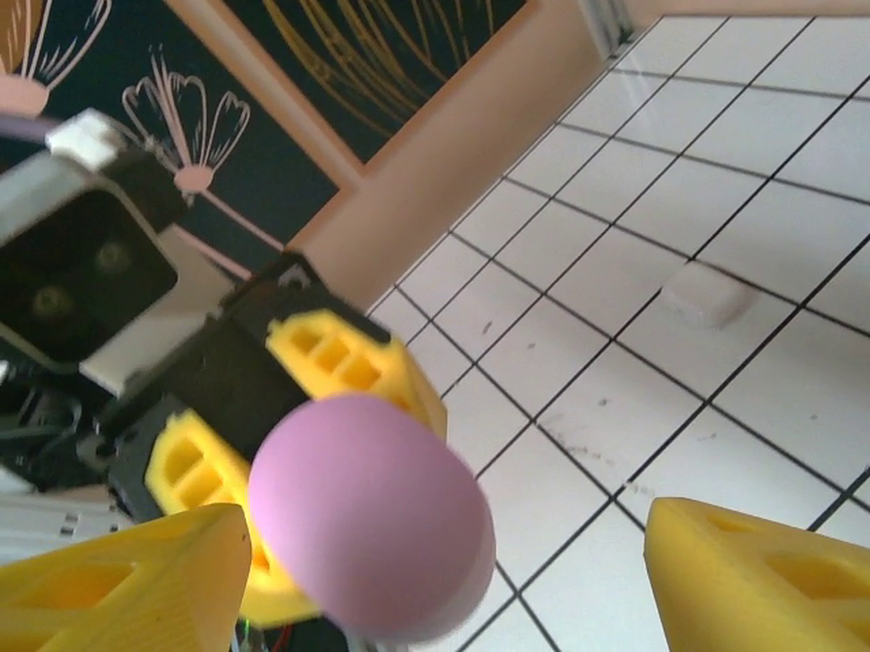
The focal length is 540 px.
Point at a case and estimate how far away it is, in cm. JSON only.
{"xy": [367, 510], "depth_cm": 10.5}
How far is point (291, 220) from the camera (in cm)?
68.4
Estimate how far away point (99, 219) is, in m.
0.132
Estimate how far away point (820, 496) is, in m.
0.325
